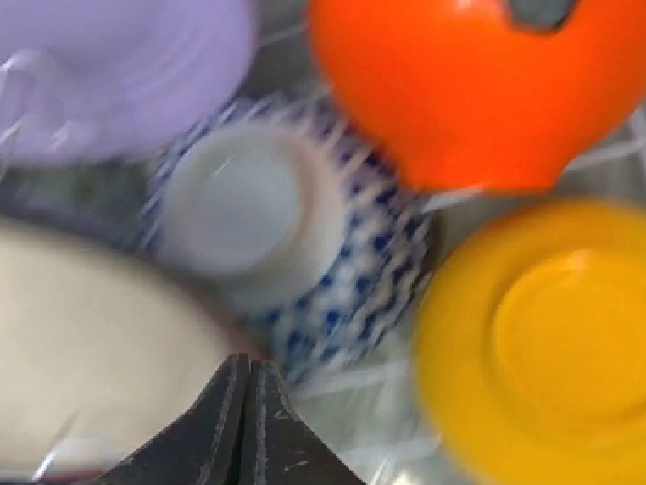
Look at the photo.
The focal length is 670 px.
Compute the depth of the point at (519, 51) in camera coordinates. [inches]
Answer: ~6.5 inches
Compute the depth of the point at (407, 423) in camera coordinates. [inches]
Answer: ~10.7 inches
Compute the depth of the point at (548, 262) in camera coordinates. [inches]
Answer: ~8.0 inches
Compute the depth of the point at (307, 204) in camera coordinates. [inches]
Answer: ~8.6 inches
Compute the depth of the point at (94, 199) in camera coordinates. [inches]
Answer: ~12.9 inches
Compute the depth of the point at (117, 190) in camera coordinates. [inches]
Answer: ~12.8 inches
